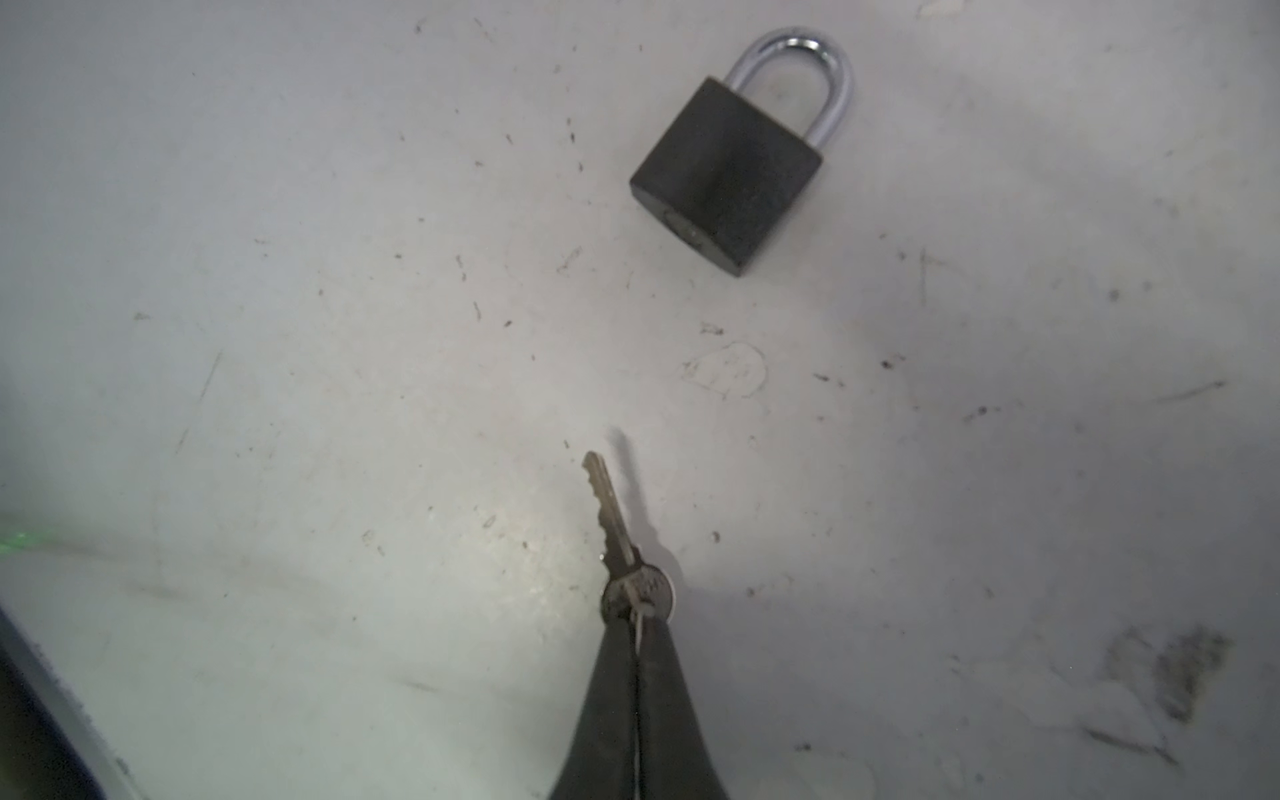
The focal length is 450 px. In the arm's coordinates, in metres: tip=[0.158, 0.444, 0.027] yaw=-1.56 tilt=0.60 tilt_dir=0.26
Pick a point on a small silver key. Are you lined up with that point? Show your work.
Small silver key: at (609, 513)
Where the gripper would land, going straight down: (633, 628)
Offset right in the image ≈ -0.006 m
Offset up in the image ≈ 0.024 m
Image right, in the arm's axes = (cos(yaw), sin(yaw)) = (cos(-1.56), sin(-1.56)) = (0.011, -1.000)
Image up, in the arm's axes = (-sin(yaw), cos(yaw)) = (1.000, 0.011)
Move = offset right × image right + offset up × image up = -0.006 × (0.011, -1.000) + 0.024 × (1.000, 0.011) = (0.024, 0.006) m
Goal = tip + move = (0.158, 0.444) + (0.024, 0.006) = (0.182, 0.450) m
Length of the move = √(0.024² + 0.006²) = 0.025 m
Lined up (within 0.02 m)? 0.025 ≥ 0.02, so no
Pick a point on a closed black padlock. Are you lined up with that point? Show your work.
Closed black padlock: at (727, 179)
Where the gripper would land, going straight down: (633, 628)
Offset right in the image ≈ 0.022 m
Offset up in the image ≈ 0.091 m
Image right, in the arm's axes = (cos(yaw), sin(yaw)) = (cos(-1.56), sin(-1.56)) = (0.011, -1.000)
Image up, in the arm's axes = (-sin(yaw), cos(yaw)) = (1.000, 0.011)
Move = offset right × image right + offset up × image up = 0.022 × (0.011, -1.000) + 0.091 × (1.000, 0.011) = (0.091, -0.021) m
Goal = tip + move = (0.158, 0.444) + (0.091, -0.021) = (0.249, 0.423) m
Length of the move = √(0.091² + (-0.021)²) = 0.093 m
Lined up (within 0.02 m)? 0.093 ≥ 0.02, so no
